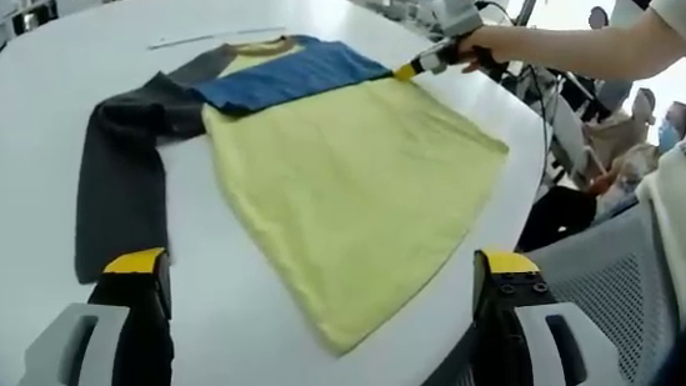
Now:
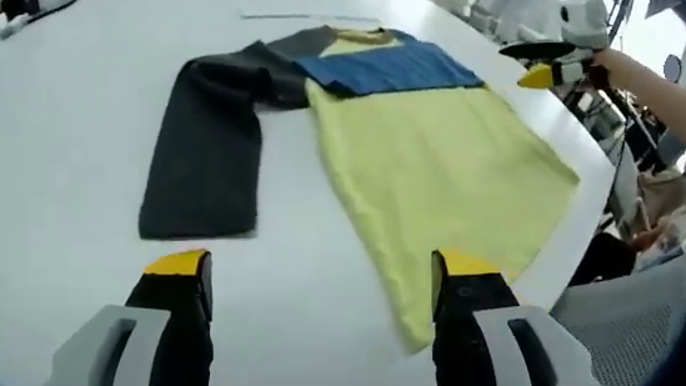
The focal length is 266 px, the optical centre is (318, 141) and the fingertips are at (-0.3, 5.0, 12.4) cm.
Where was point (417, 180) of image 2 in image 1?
[318, 186]
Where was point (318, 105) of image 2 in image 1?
[213, 129]
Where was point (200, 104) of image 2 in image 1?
[108, 146]
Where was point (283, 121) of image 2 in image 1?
[183, 151]
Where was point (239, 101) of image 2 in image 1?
[139, 139]
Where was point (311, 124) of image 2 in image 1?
[208, 149]
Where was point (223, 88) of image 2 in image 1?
[125, 128]
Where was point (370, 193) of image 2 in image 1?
[269, 208]
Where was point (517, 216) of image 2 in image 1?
[437, 201]
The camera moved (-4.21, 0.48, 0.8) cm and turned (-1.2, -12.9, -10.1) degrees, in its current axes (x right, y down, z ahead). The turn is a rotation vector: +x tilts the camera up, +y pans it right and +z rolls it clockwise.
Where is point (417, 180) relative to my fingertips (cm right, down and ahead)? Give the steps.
In image 1: (318, 186)
Lens distortion: too large to triangulate
Depth by eye ≈ 22.2 cm
Right of the camera ≈ 8.8 cm
Down from the camera ≈ 3.5 cm
From the fingertips = (right, down, depth) - fingertips = (8.8, 3.5, 22.2) - (-0.3, 5.0, 12.4) = (9.1, -1.5, 9.8) cm
If I closed now, would that point be between the fingertips? no
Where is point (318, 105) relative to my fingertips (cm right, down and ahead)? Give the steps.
In image 1: (213, 129)
Lens distortion: too large to triangulate
Depth by eye ≈ 26.1 cm
Right of the camera = (x - centre x) · depth / focal length = (318 - 318) · 26.1 / 266 = 0.0 cm
Down from the camera = (y - centre y) · depth / focal length = (105 - 141) · 26.1 / 266 = -3.5 cm
From the fingertips = (right, down, depth) - fingertips = (0.0, -3.5, 26.1) - (-0.3, 5.0, 12.4) = (0.3, -8.5, 13.7) cm
If I closed now, would that point be between the fingertips? no
